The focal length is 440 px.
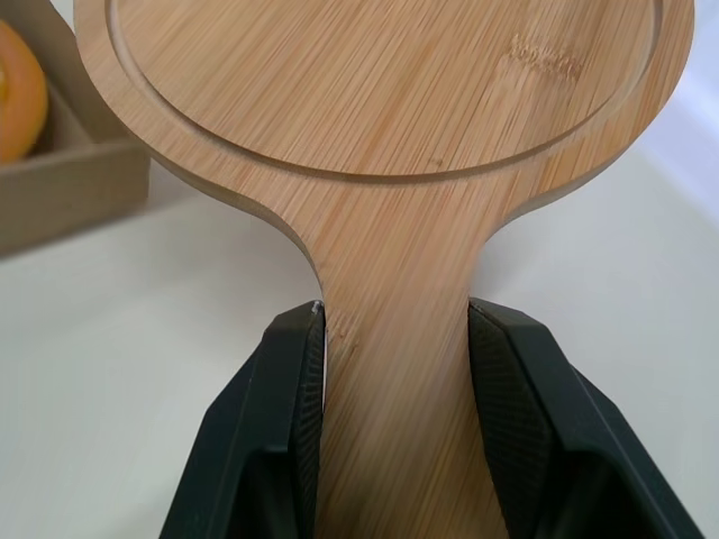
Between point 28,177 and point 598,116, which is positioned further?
point 28,177

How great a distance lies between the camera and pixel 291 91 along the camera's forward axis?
119 millimetres

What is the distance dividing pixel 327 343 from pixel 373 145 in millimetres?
53

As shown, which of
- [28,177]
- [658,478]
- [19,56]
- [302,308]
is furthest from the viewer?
[19,56]

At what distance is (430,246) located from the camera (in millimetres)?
101

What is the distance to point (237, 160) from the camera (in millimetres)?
112

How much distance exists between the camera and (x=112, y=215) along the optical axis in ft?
0.630

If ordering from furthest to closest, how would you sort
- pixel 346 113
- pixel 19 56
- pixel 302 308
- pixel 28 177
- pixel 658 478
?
pixel 19 56 → pixel 28 177 → pixel 346 113 → pixel 302 308 → pixel 658 478

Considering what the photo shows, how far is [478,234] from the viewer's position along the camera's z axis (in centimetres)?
10.4

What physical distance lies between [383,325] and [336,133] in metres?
0.053

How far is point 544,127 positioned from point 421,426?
0.274 ft

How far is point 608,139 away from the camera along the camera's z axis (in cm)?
11.6

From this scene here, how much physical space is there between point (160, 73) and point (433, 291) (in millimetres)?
96

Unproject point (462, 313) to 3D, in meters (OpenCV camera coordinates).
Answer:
(0.021, 0.009, 0.094)

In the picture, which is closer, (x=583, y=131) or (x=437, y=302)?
(x=437, y=302)

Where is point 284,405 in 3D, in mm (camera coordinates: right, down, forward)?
(-11, 19, 63)

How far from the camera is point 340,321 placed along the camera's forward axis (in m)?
0.093

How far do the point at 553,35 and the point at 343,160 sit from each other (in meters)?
0.076

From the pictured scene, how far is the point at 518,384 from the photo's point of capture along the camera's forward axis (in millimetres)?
67

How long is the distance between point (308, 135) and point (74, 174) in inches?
4.27

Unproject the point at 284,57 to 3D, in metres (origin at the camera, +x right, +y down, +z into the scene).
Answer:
(-0.022, -0.060, 0.123)

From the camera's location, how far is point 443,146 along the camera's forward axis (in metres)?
0.112

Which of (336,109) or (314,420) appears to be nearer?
(314,420)
